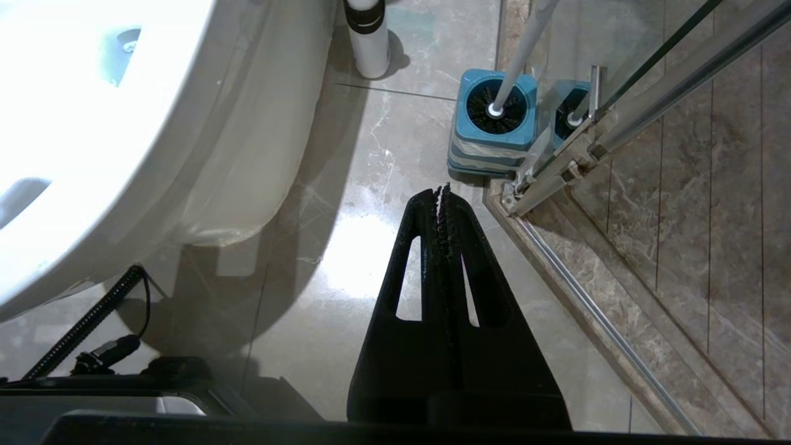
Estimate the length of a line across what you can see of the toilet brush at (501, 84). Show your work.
Physical span ≈ 9.7 cm
Edge pixels: (462, 77), (536, 91)
Span in the image = √((536 − 462)² + (91 − 77)²) = 75 px
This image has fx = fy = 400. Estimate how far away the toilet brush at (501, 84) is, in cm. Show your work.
Depth = focal length × physical span ÷ span in the image = 400 × 9.7 ÷ 75 = 51.7 cm
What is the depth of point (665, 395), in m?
0.562
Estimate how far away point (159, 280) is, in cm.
66.6
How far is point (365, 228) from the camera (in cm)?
67.1
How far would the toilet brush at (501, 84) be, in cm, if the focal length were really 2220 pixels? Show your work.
Depth = focal length × physical span ÷ span in the image = 2220 × 9.7 ÷ 75 = 287.1 cm
